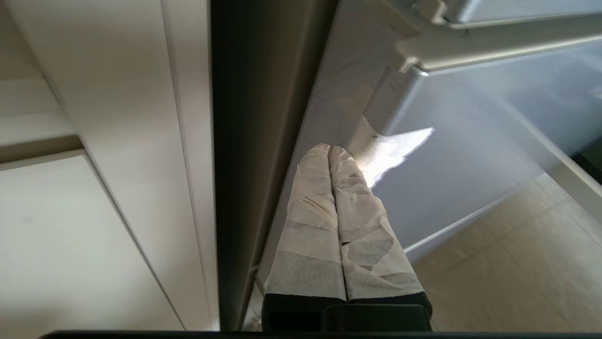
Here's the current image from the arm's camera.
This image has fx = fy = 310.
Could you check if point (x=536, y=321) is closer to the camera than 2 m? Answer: yes
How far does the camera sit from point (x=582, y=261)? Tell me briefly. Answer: From where the picture was taken, point (x=582, y=261) is about 150.7 cm away.
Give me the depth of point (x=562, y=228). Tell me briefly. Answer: From where the picture was taken, point (x=562, y=228) is about 160.8 cm away.
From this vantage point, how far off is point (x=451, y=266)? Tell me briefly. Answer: The range from the camera to point (x=451, y=266) is 136.3 cm.
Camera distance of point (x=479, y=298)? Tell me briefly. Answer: From where the picture was taken, point (x=479, y=298) is about 130.0 cm away.
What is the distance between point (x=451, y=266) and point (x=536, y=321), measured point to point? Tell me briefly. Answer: A string stretched from point (x=451, y=266) to point (x=536, y=321) would measure 39.5 cm.
